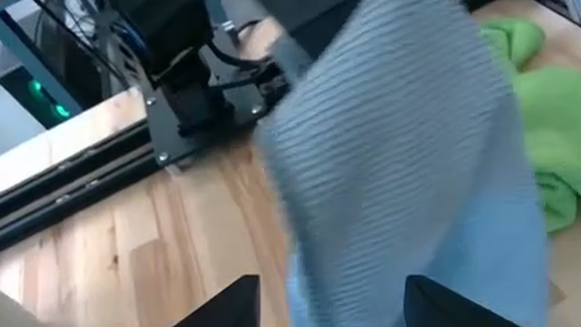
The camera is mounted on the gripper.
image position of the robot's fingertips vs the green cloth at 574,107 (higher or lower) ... lower
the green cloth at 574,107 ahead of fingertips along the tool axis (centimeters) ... 24.1
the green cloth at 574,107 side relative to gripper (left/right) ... right
